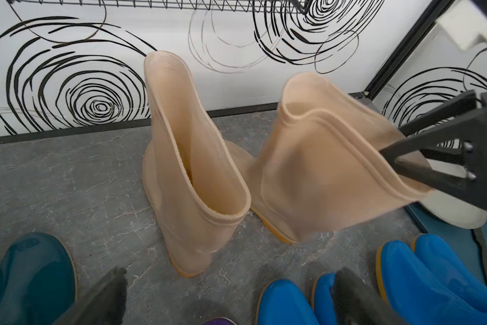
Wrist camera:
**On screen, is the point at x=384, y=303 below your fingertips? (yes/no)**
Yes

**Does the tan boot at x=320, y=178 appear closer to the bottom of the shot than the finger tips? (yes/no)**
No

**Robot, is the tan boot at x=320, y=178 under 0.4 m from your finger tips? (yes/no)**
Yes

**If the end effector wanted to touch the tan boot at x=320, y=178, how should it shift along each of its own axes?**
Right: 0.093 m, down: 0.065 m, forward: 0.149 m

